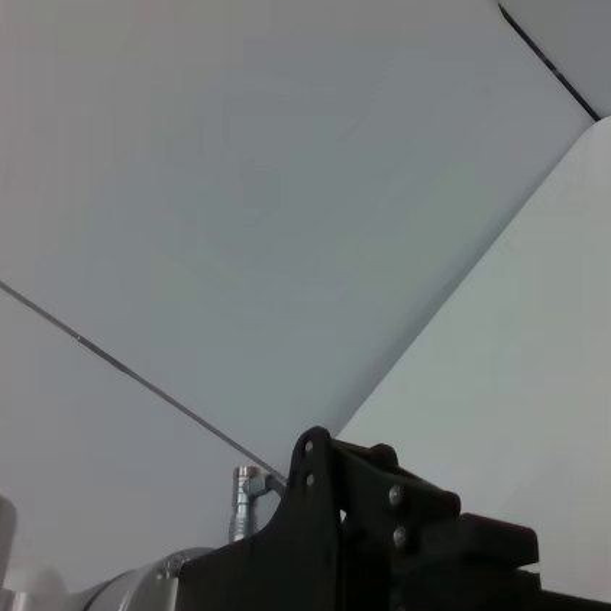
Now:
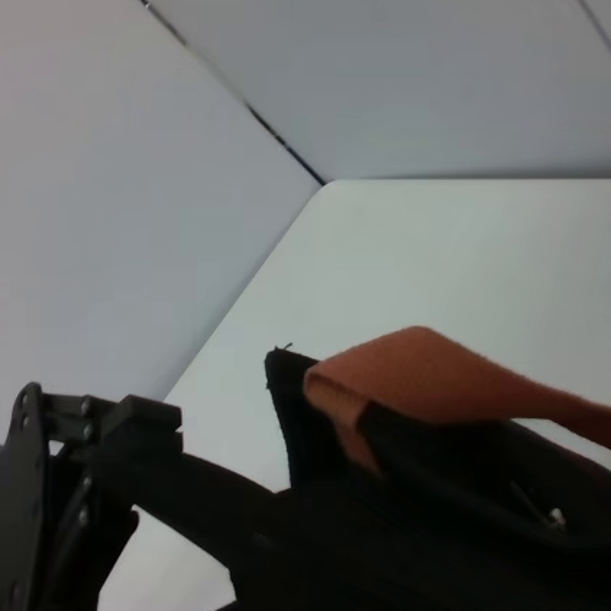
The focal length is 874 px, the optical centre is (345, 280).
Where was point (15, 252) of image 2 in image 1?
[257, 185]
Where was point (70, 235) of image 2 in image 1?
[313, 168]
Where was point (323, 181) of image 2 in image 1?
[597, 116]
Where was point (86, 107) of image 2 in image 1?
[338, 26]
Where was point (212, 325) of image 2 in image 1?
[455, 272]
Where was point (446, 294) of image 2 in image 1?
out of view
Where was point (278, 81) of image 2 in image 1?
out of view
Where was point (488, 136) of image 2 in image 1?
out of view
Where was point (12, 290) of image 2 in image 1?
[253, 225]
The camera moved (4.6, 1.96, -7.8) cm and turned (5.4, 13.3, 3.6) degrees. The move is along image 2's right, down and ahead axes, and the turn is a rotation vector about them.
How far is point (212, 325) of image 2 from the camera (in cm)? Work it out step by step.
In image 1: (455, 272)
Lens distortion: small
With the camera's turn undone = (455, 272) rotated by (-5.4, -13.3, -3.6) degrees = (253, 354)
Shift in x = 253 - 212 = 41 px
Pixels from centre = 253 - 345 = -92 px
Depth = (focal length × move right - pixels from centre × move ahead) / shift = (874 × 4.6 - (-92) × (-7.8)) / 41 = (4020.4 - 717.6) / 41 = 3302.8 / 41 = 80.6 cm
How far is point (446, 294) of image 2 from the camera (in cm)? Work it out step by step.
In image 1: out of view, so can't triangulate
Depth ≈ 57.6 cm
